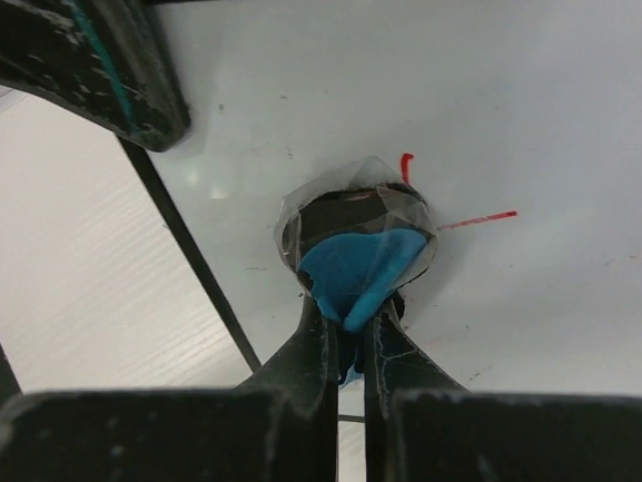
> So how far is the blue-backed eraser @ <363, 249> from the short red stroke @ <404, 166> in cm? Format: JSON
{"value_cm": 2.5}
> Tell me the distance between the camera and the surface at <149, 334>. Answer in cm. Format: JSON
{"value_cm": 28.7}
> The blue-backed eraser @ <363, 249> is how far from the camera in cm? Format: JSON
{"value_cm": 10.3}
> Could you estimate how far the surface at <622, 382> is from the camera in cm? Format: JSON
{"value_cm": 16.2}
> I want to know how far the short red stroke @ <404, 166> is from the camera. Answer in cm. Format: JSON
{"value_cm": 11.3}
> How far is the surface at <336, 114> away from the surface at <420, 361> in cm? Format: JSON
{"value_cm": 5.6}
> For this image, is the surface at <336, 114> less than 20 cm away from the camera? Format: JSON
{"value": true}
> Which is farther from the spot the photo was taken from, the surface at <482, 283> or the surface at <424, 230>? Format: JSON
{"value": "surface at <482, 283>"}
